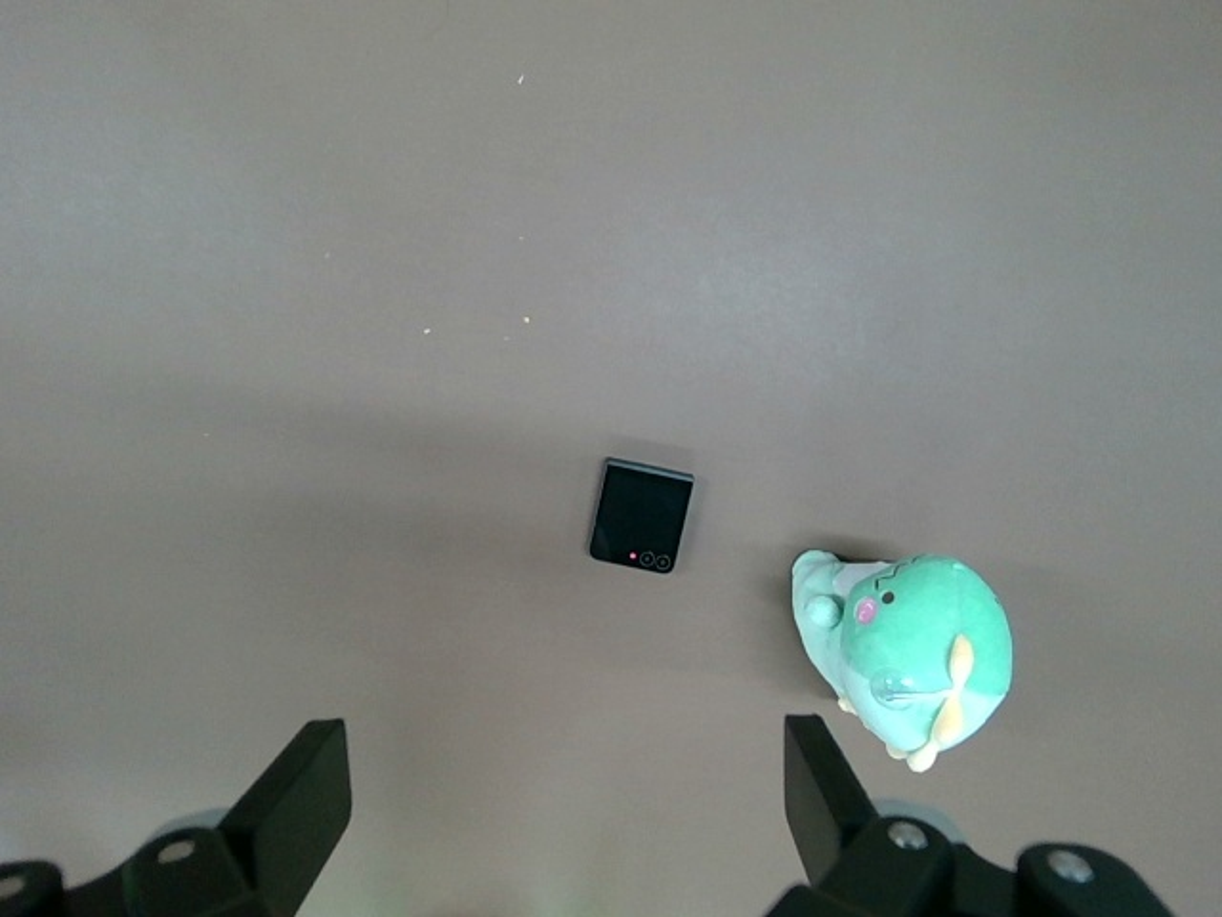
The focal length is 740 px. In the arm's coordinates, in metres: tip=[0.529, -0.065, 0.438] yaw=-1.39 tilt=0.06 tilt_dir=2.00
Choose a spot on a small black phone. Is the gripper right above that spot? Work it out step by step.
Small black phone: pixel (640, 512)
Going straight down, the gripper lands at: (625, 467)
Offset right in the image ≈ 0.012 m
Offset up in the image ≈ -0.037 m
Image right, in the arm's axes = (cos(yaw), sin(yaw)) = (cos(-1.39), sin(-1.39)) = (0.180, -0.984)
Image up, in the arm's axes = (-sin(yaw), cos(yaw)) = (0.984, 0.180)
Move = offset right * image right + offset up * image up = 0.012 * (0.180, -0.984) + (-0.037) * (0.984, 0.180) = (-0.034, -0.018) m
Target = tip + move = (0.529, -0.065) + (-0.034, -0.018) = (0.495, -0.083) m
Length of the move = sqrt((-0.034)^2 + (-0.018)^2) = 0.038 m
Lined up (within 0.02 m)? 0.038 >= 0.02, so no
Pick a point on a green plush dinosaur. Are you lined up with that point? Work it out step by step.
Green plush dinosaur: pixel (907, 654)
Going straight down, the gripper lands at: (625, 467)
Offset right in the image ≈ 0.173 m
Offset up in the image ≈ -0.090 m
Image right, in the arm's axes = (cos(yaw), sin(yaw)) = (cos(-1.39), sin(-1.39)) = (0.180, -0.984)
Image up, in the arm's axes = (-sin(yaw), cos(yaw)) = (0.984, 0.180)
Move = offset right * image right + offset up * image up = 0.173 * (0.180, -0.984) + (-0.090) * (0.984, 0.180) = (-0.057, -0.186) m
Target = tip + move = (0.529, -0.065) + (-0.057, -0.186) = (0.472, -0.251) m
Length of the move = sqrt((-0.057)^2 + (-0.186)^2) = 0.195 m
Lined up (within 0.02 m)? 0.195 >= 0.02, so no
